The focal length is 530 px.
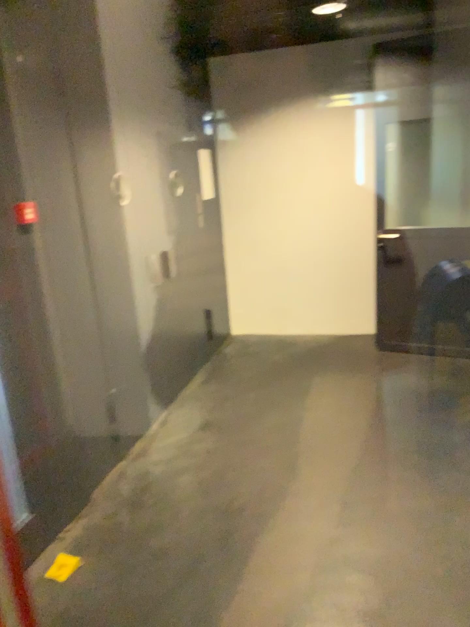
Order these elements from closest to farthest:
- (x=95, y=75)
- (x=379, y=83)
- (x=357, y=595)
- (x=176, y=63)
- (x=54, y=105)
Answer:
(x=357, y=595)
(x=54, y=105)
(x=95, y=75)
(x=379, y=83)
(x=176, y=63)

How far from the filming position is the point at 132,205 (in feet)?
11.2

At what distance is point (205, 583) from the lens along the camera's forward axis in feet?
6.97

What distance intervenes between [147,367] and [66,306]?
991 mm

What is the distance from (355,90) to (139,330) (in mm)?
2751

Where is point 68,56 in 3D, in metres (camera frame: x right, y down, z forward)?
(-0.86, -1.30, 2.73)

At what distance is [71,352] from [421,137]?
3.28 meters

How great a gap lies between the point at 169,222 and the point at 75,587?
106 inches

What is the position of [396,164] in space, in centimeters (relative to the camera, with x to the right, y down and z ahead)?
(136, -119, 442)

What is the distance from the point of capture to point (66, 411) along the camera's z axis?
268 cm

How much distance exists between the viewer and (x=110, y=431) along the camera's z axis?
3135 mm

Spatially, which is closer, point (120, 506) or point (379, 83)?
point (120, 506)

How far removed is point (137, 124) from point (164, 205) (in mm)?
684

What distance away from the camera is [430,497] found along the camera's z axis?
2533 mm

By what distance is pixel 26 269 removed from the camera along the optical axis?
2295 millimetres

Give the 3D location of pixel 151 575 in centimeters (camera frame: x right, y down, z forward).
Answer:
(-34, 113, 220)

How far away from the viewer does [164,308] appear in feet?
12.8

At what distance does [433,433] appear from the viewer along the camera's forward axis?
306 cm

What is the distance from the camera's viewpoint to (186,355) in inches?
167

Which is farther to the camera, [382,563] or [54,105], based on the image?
[54,105]

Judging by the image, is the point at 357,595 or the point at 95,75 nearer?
the point at 357,595

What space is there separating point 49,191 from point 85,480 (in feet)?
4.95

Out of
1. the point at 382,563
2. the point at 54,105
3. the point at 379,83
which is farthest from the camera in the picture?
the point at 379,83
